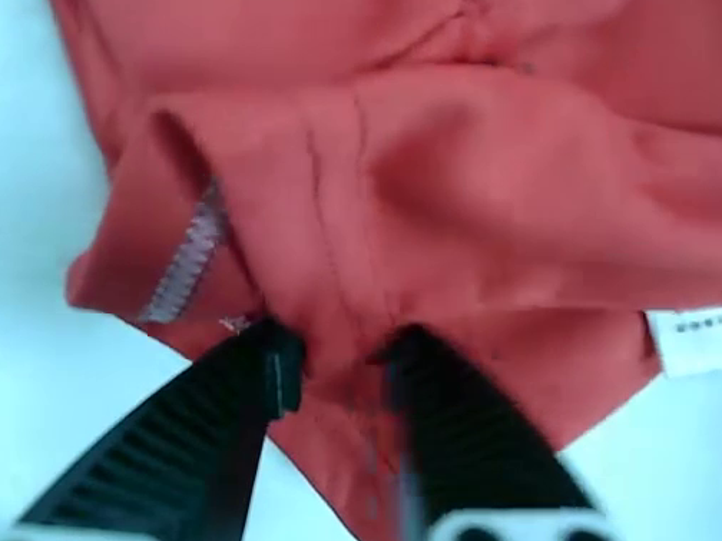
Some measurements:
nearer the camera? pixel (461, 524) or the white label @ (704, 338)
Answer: Pixel (461, 524).
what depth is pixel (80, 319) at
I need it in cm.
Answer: Roughly 14.6 centimetres.
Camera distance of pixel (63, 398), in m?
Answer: Roughly 0.158 metres.
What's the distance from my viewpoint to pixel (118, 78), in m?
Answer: Roughly 0.116 metres.
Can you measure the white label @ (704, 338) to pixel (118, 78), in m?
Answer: Roughly 0.144 metres.
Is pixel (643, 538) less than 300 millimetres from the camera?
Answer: Yes.
